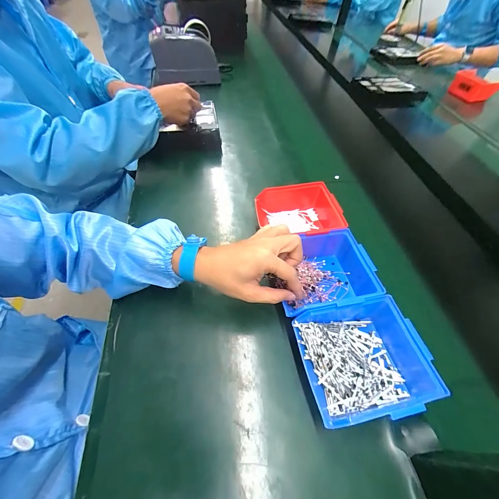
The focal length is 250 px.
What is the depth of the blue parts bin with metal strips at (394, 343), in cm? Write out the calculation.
Edges: (307, 380), (424, 342)
True size ≈ 15.3 cm
Size in the image = √((424 − 307)² + (380 − 342)²) = 123 px
Distance from the camera = focal length × true size / size in the image = 250 × 15.3 / 123 = 31.1 cm
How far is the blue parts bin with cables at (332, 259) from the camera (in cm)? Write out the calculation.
Edges: (283, 305), (381, 282)
True size ≈ 15.6 cm
Size in the image = √((381 − 283)² + (305 − 282)²) = 101 px
Distance from the camera = focal length × true size / size in the image = 250 × 15.6 / 101 = 38.6 cm
